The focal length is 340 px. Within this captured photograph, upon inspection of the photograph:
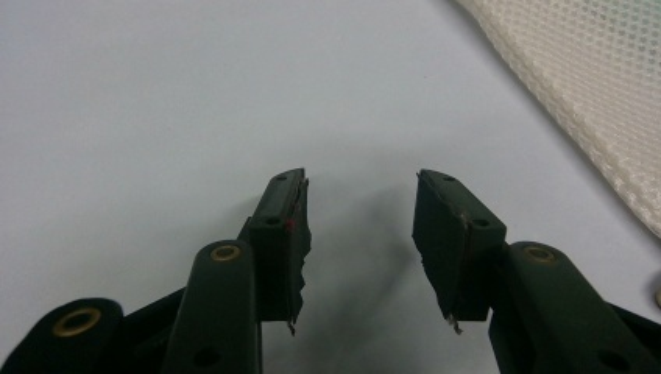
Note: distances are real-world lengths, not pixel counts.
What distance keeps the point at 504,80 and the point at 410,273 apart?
9.7cm

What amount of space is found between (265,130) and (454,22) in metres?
0.107

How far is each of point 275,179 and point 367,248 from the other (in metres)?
0.041

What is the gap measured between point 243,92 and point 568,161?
0.133 m

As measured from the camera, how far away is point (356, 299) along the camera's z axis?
106 mm

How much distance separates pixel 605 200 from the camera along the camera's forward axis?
12.1 centimetres

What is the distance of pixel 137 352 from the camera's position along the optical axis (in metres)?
0.061

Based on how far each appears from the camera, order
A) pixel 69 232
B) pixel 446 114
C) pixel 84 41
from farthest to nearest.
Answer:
1. pixel 84 41
2. pixel 446 114
3. pixel 69 232

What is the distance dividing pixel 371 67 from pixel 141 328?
130 mm

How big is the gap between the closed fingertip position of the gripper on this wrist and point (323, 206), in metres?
0.015

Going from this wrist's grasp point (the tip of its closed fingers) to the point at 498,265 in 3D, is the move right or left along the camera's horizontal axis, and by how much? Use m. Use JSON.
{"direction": "right", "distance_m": 0.025}

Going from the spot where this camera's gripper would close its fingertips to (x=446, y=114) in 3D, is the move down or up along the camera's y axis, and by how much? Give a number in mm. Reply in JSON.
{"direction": "up", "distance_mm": 36}

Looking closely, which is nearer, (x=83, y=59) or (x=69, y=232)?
(x=69, y=232)

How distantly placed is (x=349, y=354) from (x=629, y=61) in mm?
169

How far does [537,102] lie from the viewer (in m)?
0.141

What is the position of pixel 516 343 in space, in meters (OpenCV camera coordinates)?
(0.034, 0.029, 0.061)

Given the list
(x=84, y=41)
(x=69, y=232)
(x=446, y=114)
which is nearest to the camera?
(x=69, y=232)

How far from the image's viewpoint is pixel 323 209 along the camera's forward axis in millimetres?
120

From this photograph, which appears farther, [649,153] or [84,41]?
[84,41]

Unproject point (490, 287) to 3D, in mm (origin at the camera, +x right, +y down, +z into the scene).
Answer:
(35, 22, 72)

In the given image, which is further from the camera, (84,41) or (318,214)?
(84,41)

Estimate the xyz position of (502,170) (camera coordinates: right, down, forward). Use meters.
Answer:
(0.065, -0.006, 0.126)

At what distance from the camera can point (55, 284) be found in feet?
0.358

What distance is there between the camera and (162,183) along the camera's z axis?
0.411 feet

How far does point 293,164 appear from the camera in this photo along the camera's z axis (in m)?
0.128

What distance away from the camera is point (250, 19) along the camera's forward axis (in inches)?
6.48

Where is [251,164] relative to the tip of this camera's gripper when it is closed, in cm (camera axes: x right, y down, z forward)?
(-4.0, -1.5, 1.6)
